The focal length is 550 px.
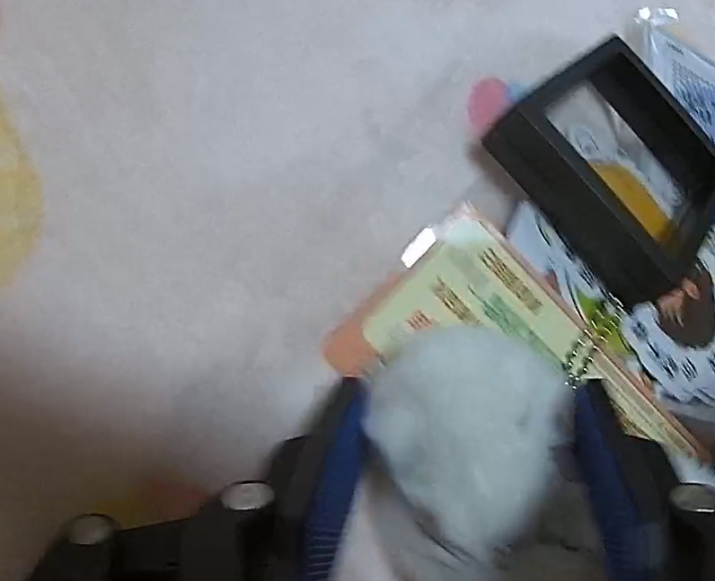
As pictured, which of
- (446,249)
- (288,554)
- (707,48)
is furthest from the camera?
(707,48)

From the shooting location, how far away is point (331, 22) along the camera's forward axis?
134 mm

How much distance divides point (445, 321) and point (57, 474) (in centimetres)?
9.5

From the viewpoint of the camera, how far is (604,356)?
0.141 metres

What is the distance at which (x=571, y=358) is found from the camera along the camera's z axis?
0.139 m

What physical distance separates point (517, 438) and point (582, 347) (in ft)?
0.150

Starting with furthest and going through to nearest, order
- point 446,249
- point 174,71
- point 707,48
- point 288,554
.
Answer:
point 707,48 → point 446,249 → point 174,71 → point 288,554

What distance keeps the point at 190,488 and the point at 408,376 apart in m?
0.051

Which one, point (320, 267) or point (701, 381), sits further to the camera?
point (701, 381)

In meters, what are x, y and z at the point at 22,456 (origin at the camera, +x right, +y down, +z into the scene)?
(-0.061, 0.030, 0.083)

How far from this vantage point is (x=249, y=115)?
0.120 metres

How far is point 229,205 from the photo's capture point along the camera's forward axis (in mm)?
115

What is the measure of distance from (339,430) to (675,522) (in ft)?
0.202

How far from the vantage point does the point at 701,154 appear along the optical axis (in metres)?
0.159

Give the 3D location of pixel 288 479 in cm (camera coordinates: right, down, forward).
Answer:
(-1.2, 3.1, 8.7)

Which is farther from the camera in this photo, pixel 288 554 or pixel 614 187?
pixel 614 187

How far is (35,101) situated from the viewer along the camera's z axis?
8.8 cm

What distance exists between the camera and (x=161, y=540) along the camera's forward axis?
7.7 centimetres

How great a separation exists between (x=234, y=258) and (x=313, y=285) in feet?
0.062

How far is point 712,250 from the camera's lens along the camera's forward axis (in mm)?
169

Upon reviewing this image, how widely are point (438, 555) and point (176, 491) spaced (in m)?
0.056

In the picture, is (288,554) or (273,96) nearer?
(288,554)

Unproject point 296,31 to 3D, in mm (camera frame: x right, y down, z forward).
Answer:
(-17, -64, 128)
